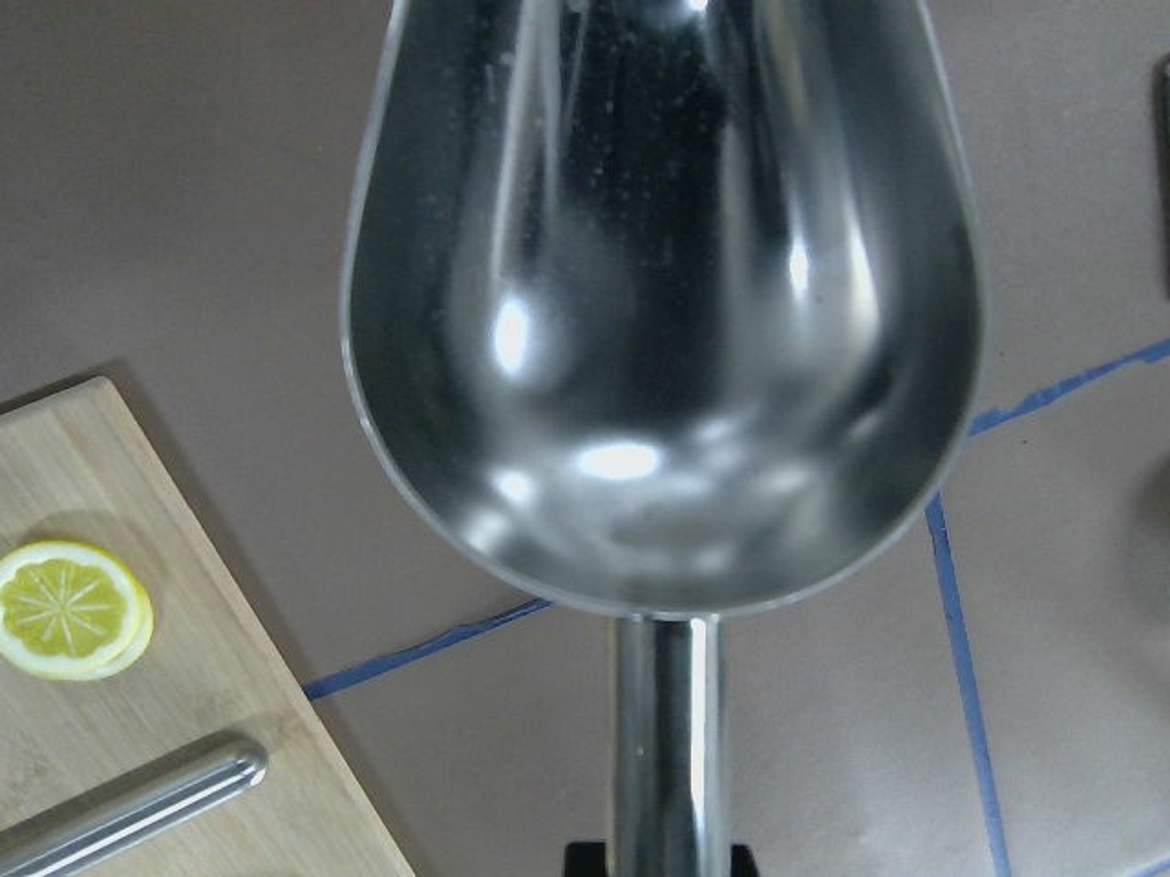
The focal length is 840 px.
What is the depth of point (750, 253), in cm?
14.8
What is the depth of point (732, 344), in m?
0.15
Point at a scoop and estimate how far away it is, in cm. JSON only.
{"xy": [664, 302], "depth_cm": 14.8}
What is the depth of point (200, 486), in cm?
37.3
